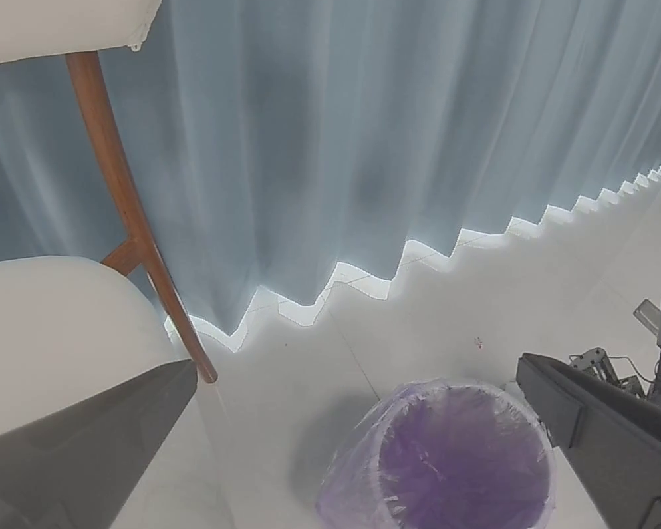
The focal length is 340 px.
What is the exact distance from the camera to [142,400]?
76mm

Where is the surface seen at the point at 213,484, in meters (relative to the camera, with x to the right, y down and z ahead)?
(-0.069, 0.132, 0.188)

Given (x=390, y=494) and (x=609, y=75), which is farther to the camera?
(x=609, y=75)

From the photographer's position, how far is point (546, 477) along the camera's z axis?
1.115 feet

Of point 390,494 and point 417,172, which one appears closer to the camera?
point 390,494

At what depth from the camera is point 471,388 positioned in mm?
437

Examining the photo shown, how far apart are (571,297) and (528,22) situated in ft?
2.40

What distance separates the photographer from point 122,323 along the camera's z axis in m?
0.25

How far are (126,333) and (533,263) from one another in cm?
103.3

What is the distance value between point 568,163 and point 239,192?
3.214 ft

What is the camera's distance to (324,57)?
383 mm

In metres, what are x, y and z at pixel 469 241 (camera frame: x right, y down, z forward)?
(0.422, -0.060, 1.006)

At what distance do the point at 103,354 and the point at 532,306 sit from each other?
3.019 ft

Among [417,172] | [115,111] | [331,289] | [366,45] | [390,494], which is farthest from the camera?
[331,289]

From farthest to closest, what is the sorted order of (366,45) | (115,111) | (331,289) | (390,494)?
(331,289)
(366,45)
(115,111)
(390,494)

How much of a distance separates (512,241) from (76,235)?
110.1 cm

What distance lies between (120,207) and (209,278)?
0.903 feet

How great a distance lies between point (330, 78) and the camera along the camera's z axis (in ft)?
1.38

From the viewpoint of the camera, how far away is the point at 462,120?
25.98 inches

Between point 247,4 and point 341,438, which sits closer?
point 247,4

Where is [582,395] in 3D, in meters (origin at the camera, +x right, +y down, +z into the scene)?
(0.051, 0.030, 0.061)

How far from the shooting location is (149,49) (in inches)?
12.64

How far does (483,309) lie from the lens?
0.83 m
